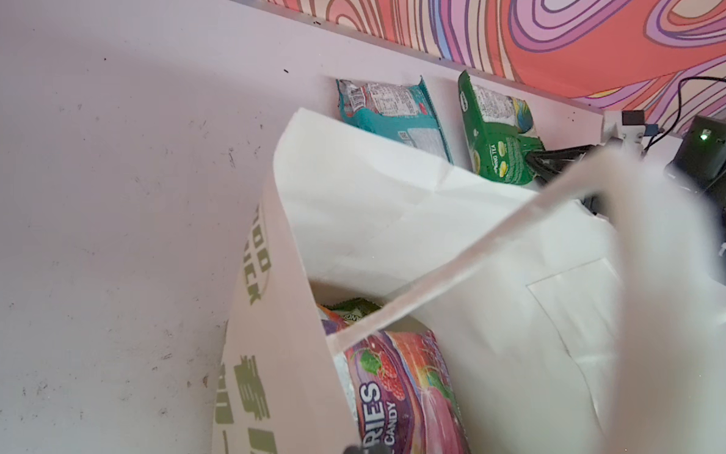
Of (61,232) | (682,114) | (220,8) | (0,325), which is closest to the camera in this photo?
(0,325)

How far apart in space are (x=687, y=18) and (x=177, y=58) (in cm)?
69.8

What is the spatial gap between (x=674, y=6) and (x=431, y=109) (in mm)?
394

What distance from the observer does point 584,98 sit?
2.394ft

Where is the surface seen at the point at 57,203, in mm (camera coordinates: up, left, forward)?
(18, 252, 334)

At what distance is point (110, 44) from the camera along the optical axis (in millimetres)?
412

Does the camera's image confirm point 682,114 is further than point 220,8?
Yes

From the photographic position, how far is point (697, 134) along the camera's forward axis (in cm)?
43.4

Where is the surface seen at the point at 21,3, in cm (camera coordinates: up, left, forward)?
(20.0, 32.8, 39.4)

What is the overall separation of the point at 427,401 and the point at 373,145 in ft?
0.49

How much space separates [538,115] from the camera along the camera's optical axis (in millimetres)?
638

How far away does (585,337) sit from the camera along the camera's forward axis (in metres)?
0.24

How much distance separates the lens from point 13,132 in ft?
1.12

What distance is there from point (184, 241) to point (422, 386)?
0.787 feet

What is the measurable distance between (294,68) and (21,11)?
0.868 feet

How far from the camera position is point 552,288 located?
245 millimetres

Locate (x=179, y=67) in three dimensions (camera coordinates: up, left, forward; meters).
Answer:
(0.156, 0.192, 0.431)

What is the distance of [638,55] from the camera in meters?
0.66

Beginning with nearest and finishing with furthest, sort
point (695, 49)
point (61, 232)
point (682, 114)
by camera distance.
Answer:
point (61, 232), point (695, 49), point (682, 114)

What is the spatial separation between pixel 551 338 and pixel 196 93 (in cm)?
38.9

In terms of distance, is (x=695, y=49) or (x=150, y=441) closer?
(x=150, y=441)

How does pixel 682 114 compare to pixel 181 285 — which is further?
pixel 682 114

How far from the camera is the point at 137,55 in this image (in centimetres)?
41.9
